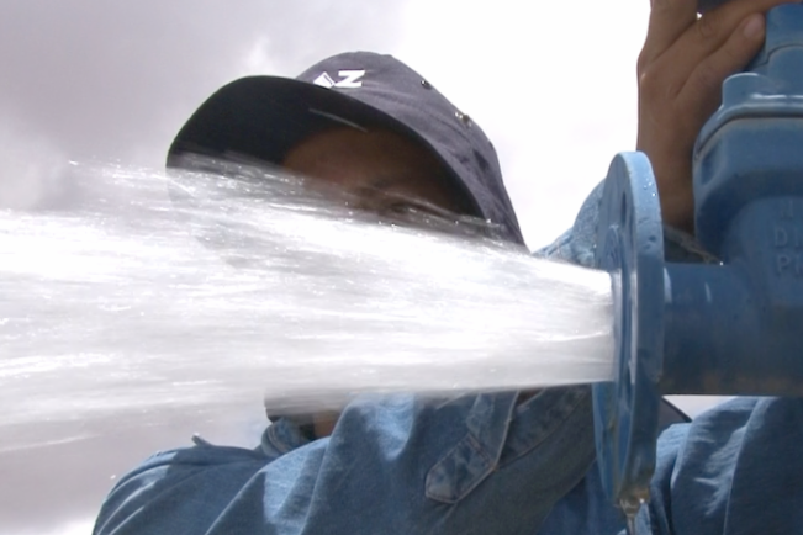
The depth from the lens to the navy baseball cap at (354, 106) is 55 inches.
